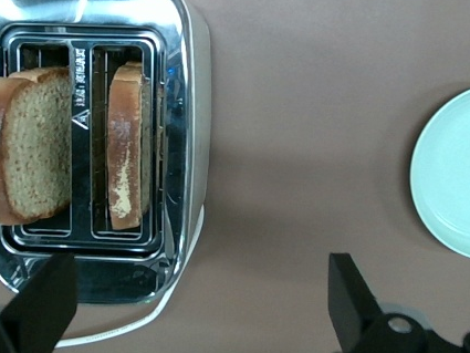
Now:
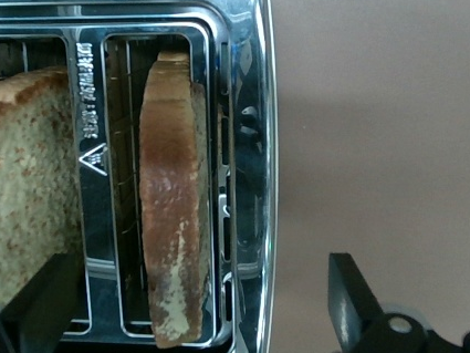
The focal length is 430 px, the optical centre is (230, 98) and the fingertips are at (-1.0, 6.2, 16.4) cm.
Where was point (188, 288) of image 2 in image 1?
[131, 181]
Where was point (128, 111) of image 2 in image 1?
[104, 94]
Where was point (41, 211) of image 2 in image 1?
[45, 152]
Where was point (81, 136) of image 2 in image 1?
[73, 106]
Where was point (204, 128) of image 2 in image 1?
[147, 101]
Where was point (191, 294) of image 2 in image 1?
[133, 186]
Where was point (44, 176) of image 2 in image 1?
[48, 131]
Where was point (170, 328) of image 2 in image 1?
[120, 208]
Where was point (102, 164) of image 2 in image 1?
[86, 122]
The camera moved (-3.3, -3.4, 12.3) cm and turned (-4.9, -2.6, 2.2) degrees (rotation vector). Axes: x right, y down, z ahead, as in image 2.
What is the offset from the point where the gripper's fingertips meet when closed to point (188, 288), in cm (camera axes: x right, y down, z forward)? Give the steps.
Match in image 1: (131, 181)
Lens distortion: small
Without the rotation = (131, 181) rotated by (4.9, 2.6, -2.2) degrees = (155, 146)
Parallax in y = 146 - 288 = -142 px
Pixels from centre = 146 - 98 = 48 px
Depth = (focal length × move down - pixels from centre × move ahead) / parallax = (430 × (-3.4) - 48 × 12.3) / (-142) = (-1462 - 590.4) / (-142) = -2052.4 / (-142) = 14.5 cm
Right of the camera = (x - centre x) × depth / focal length = (188 - 230) × 14.5 / 430 = -1.4 cm
Down from the camera = (y - centre y) × depth / focal length = (288 - 98) × 14.5 / 430 = 6.4 cm
From the fingertips = (right, down, depth) - fingertips = (-1.4, 6.4, 14.5) - (-1.0, 6.2, 16.4) = (-0.4, 0.2, -1.9) cm
If I closed now, would that point be between the fingertips? yes
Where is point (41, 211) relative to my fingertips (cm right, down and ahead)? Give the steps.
Match in image 1: (45, 152)
Lens distortion: small
Without the rotation = (45, 152) rotated by (4.9, 2.6, -2.2) degrees = (70, 121)
Parallax in y = 121 - 211 = -90 px
Pixels from centre = 121 - 98 = 23 px
Depth = (focal length × move down - pixels from centre × move ahead) / parallax = (430 × (-3.4) - 23 × 12.3) / (-90) = (-1462 - 282.9) / (-90) = -1744.9 / (-90) = 19.4 cm
Right of the camera = (x - centre x) × depth / focal length = (41 - 230) × 19.4 / 430 = -8.5 cm
Down from the camera = (y - centre y) × depth / focal length = (211 - 98) × 19.4 / 430 = 5.1 cm
From the fingertips = (right, down, depth) - fingertips = (-8.5, 5.1, 19.4) - (-1.0, 6.2, 16.4) = (-7.5, -1.1, 3.0) cm
If I closed now, would that point be between the fingertips? no
